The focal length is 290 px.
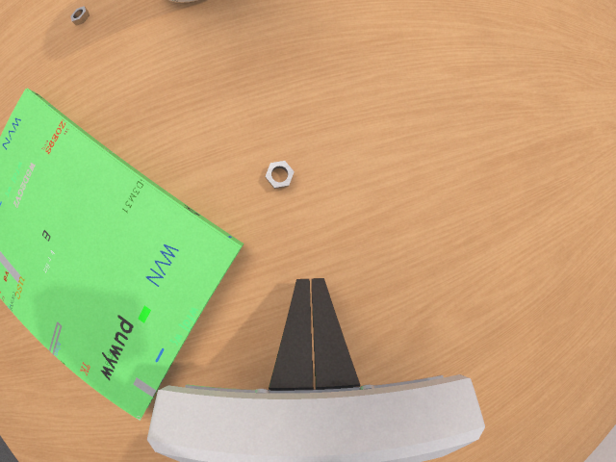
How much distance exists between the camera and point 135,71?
0.137m

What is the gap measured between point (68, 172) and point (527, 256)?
1.011 feet

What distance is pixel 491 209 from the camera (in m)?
0.170

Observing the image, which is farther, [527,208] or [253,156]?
[527,208]

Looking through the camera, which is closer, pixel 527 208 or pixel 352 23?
pixel 352 23

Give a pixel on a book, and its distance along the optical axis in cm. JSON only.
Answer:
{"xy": [100, 255], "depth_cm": 12.5}

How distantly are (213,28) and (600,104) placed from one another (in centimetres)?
40.5

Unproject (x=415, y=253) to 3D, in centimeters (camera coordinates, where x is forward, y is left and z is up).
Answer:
(16.3, -6.3, -1.3)

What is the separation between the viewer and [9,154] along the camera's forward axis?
0.112 metres

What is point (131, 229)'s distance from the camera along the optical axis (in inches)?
5.01

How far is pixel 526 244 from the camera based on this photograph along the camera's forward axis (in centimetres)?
17.6

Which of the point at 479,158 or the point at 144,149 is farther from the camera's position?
the point at 479,158

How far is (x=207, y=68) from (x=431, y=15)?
164 mm

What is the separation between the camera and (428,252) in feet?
0.539

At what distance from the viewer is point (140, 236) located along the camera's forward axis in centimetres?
12.8

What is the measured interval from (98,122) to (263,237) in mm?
124

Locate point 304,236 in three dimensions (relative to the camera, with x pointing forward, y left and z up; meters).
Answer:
(0.154, 0.002, -0.003)

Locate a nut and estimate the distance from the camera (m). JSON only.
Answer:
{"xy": [279, 166], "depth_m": 0.145}

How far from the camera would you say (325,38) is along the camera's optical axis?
0.497ft
